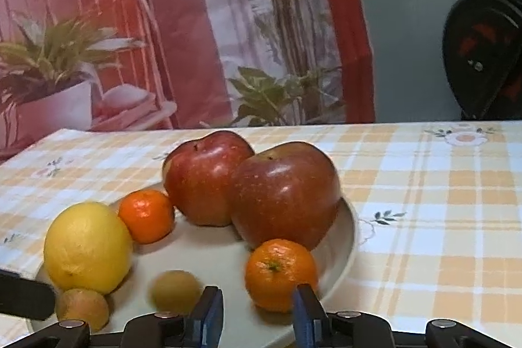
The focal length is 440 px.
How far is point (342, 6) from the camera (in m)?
0.91
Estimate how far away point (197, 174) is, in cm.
26.3
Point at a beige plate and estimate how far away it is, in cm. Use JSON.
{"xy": [214, 255], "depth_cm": 26.5}
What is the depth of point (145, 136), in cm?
52.9
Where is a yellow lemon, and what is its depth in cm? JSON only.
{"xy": [88, 244], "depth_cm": 22.5}
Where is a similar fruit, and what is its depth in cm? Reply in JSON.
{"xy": [278, 265], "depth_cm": 19.9}
